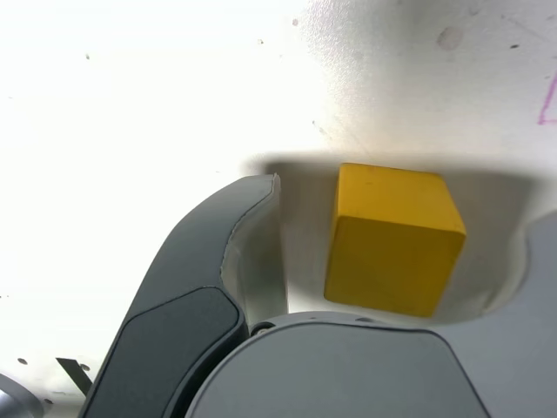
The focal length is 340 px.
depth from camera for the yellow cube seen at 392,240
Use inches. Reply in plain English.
From where the picture was taken, the yellow cube seen at 392,240 is about 4.3 inches away.
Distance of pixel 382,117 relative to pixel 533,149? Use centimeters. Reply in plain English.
The distance separating pixel 533,149 and pixel 382,117 is roughly 5.6 centimeters.
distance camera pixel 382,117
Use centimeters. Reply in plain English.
Pixel 382,117 has a depth from the camera of 12.8 centimeters.
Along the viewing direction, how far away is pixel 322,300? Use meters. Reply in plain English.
Looking through the camera, pixel 322,300 is about 0.186 meters away.
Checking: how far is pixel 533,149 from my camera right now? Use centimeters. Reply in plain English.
The range from the camera to pixel 533,149 is 12.4 centimeters.
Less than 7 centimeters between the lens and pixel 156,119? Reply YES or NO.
NO
